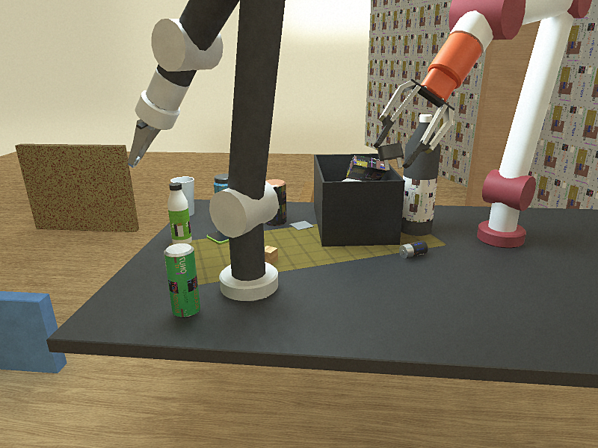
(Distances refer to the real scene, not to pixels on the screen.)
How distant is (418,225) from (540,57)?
0.478m

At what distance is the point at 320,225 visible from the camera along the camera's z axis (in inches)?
45.17

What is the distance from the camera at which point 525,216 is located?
1295mm

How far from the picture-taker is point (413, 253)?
1.032 m

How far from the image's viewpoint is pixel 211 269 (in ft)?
3.282

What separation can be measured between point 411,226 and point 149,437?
117.4 centimetres

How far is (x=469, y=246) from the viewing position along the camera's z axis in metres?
1.105

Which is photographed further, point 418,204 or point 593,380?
point 418,204

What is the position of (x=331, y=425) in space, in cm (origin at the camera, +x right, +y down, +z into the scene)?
(11.7, 72.9, 157.2)

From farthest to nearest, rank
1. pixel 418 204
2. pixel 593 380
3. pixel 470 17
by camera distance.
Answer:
pixel 418 204 > pixel 470 17 > pixel 593 380

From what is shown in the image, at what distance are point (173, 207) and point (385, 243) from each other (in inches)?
21.41

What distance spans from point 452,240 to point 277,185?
1.599 ft

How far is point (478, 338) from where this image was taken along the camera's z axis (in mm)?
753

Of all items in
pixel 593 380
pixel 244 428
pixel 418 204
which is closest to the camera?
pixel 593 380

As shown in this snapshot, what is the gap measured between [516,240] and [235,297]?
2.314ft

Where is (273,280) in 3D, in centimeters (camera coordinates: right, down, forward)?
(-5.2, 11.5, 88.7)

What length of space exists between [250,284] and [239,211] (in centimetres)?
15.8

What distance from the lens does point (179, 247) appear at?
2.614 ft

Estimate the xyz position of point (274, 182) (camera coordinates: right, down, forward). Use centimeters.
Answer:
(-6.8, -11.6, 122.3)

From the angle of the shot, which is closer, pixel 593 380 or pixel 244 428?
pixel 593 380

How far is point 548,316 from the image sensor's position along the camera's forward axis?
0.811 metres

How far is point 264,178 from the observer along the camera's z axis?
82.0 cm
